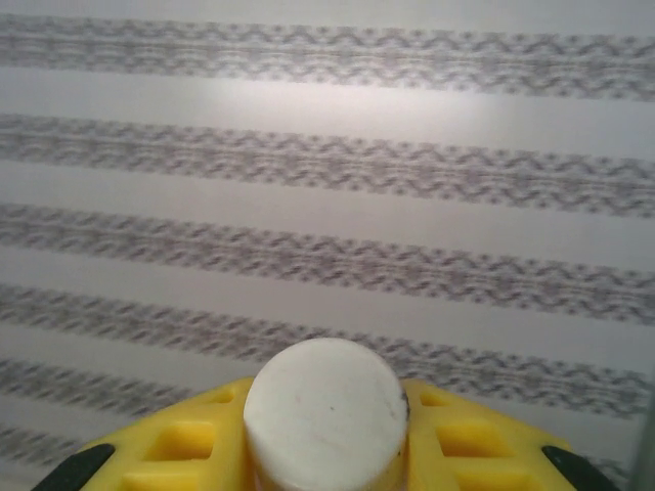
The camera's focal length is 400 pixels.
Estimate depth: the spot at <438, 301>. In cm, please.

54.9 centimetres

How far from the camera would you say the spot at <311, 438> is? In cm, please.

6.8 centimetres

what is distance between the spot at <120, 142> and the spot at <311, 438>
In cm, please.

61.8 centimetres

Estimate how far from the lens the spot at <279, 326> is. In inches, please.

23.4 inches

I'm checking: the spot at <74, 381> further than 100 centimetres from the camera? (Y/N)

N

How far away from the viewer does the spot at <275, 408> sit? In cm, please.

7.2 centimetres

